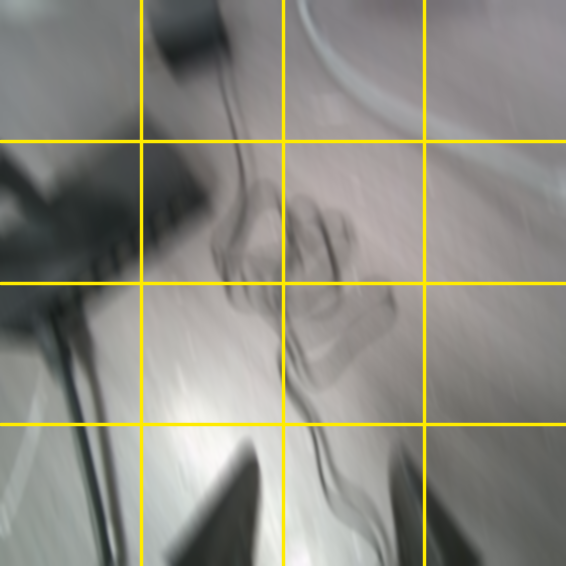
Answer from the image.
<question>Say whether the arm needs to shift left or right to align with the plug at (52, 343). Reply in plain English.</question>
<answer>To center on the plug at (52, 343), the arm must translate left.</answer>
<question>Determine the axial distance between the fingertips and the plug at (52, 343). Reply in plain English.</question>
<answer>Along the tool axis, the plug at (52, 343) sits beyond the tool tip by 9.2 cm.</answer>
